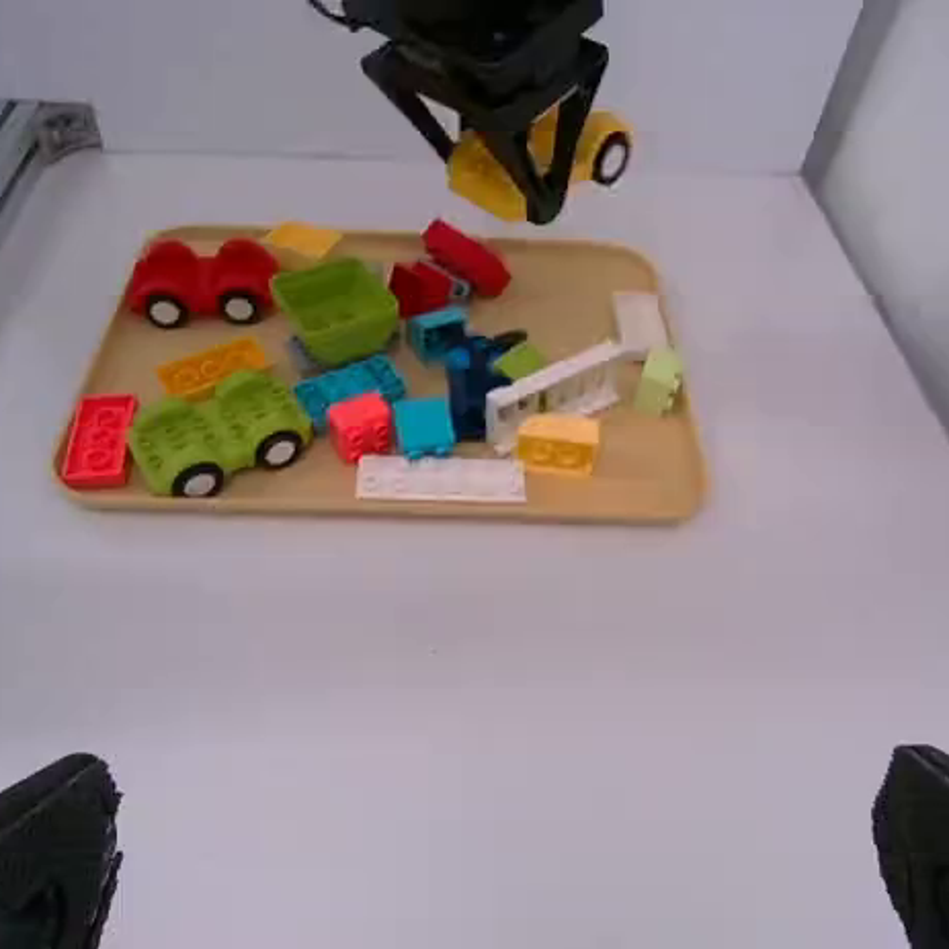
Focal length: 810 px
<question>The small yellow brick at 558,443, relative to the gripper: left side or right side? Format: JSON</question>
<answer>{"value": "right"}</answer>
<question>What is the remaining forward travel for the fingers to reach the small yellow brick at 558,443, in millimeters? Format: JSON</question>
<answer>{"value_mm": 367}</answer>
